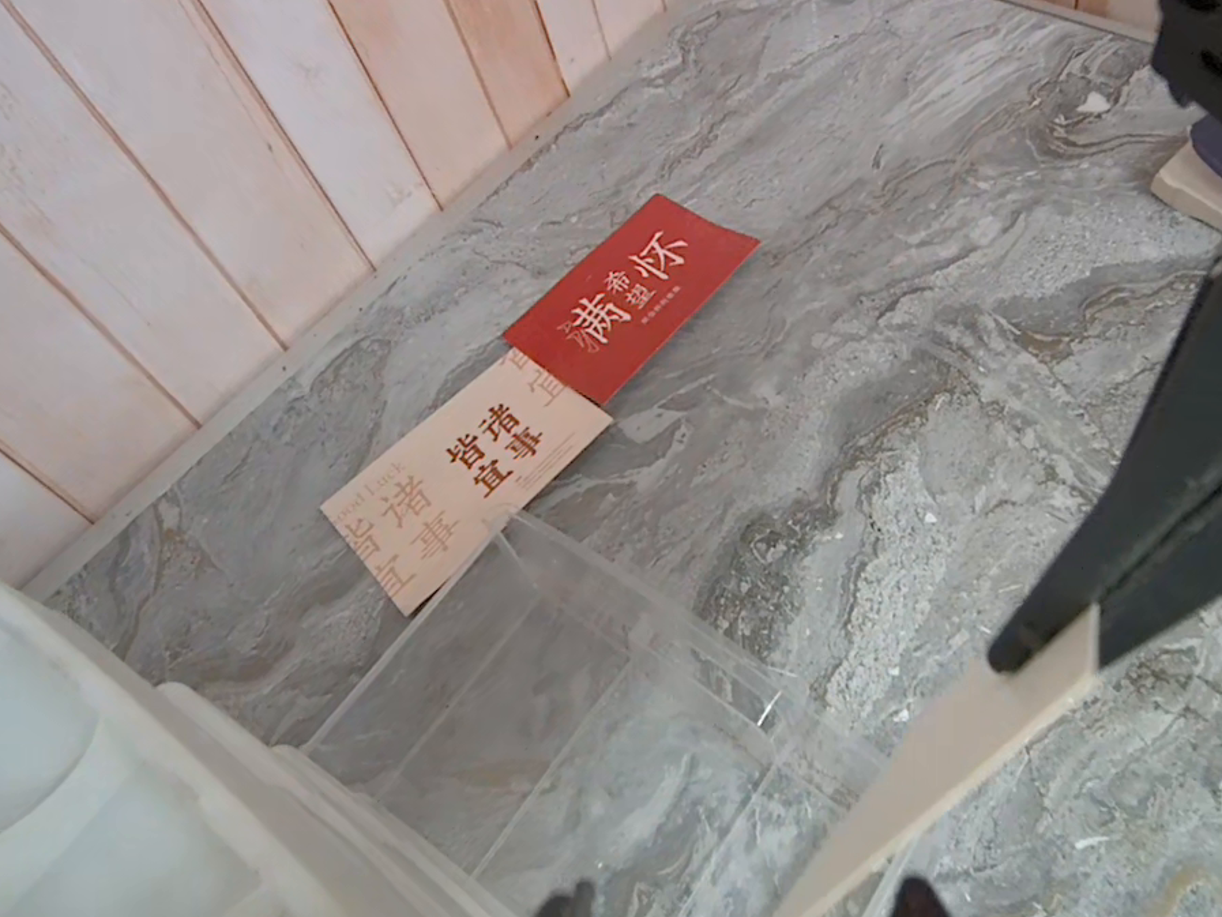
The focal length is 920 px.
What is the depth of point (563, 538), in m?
0.47
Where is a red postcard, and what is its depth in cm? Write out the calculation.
Location: (612, 312)
Edge pixels: (552, 372), (704, 220)
Size in pixels = √((704 - 552)² + (372 - 220)²) = 215 px
Real size ≈ 13.2 cm
Depth = focal length × real size / size in pixels = 920 × 13.2 / 215 = 56.5 cm
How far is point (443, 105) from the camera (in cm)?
61.8
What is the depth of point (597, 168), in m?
0.62
